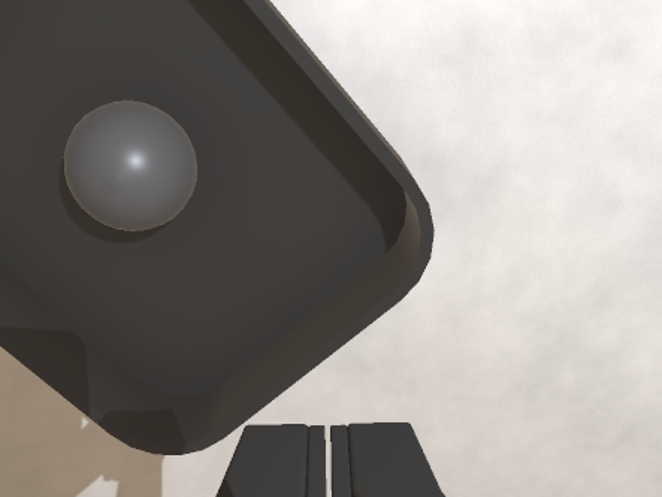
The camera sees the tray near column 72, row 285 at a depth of 13.5 inches.
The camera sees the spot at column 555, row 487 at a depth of 15.8 inches.
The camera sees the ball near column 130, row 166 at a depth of 10.5 inches.
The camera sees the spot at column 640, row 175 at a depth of 13.2 inches.
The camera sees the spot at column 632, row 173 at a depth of 13.2 inches.
